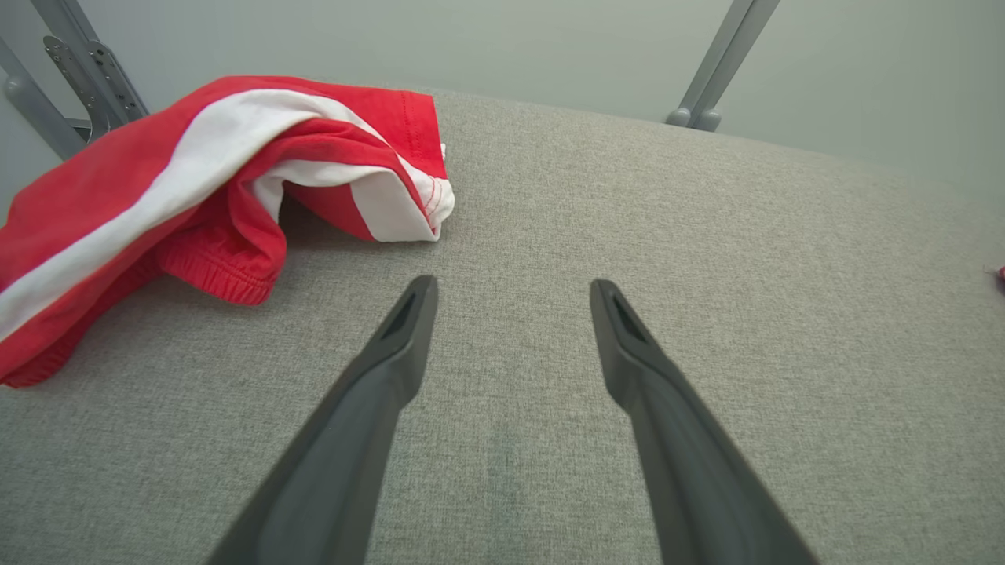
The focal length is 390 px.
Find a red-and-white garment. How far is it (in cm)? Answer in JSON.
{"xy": [155, 206], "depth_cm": 13.3}
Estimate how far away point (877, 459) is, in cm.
19.2
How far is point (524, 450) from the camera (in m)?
0.174
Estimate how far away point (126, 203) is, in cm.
13.6
